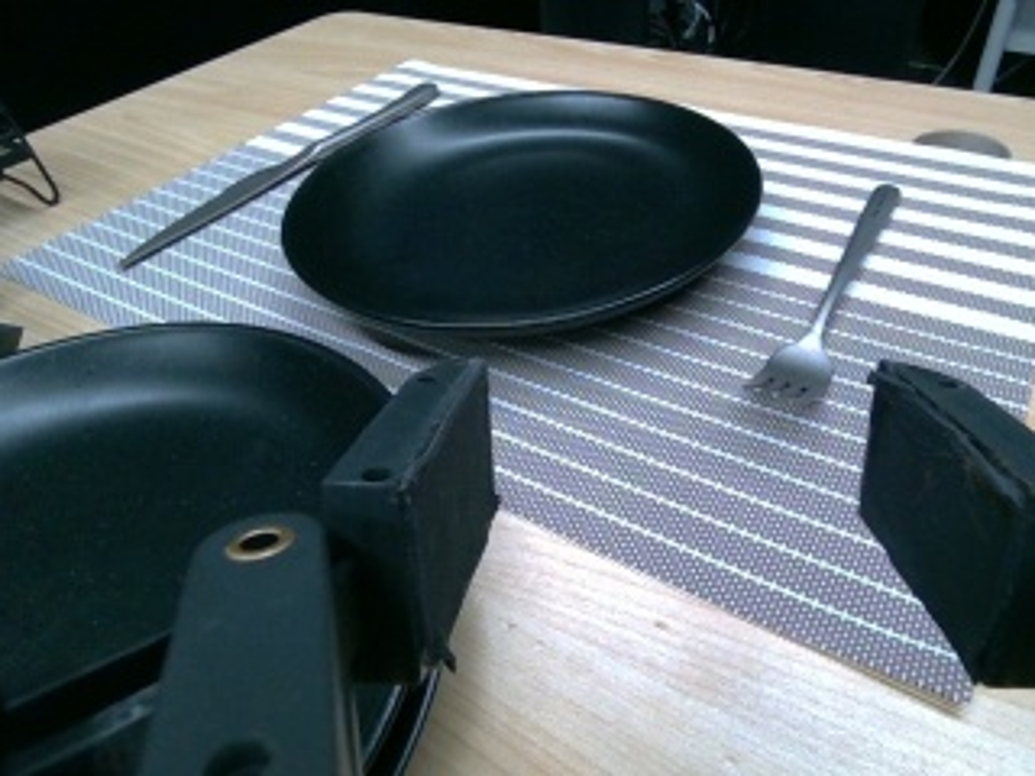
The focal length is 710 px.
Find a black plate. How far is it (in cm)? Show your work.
Location: (522, 215)
Opposite edges: (282, 233), (759, 194)
Apparent span = sqrt((759 - 282)**2 + (233 - 194)**2) = 479 px
Real span ~ 20.1 cm
Distance from the camera = focal length * real span / apparent span = 710 * 20.1 / 479 = 29.8 cm
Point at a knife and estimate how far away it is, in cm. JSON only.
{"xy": [250, 185], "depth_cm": 38.3}
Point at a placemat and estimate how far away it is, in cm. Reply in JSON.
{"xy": [687, 476], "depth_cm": 22.3}
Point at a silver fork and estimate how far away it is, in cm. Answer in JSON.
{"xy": [794, 379], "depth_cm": 24.8}
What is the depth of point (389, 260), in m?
0.307
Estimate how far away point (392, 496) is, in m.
0.070
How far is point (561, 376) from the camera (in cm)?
26.1
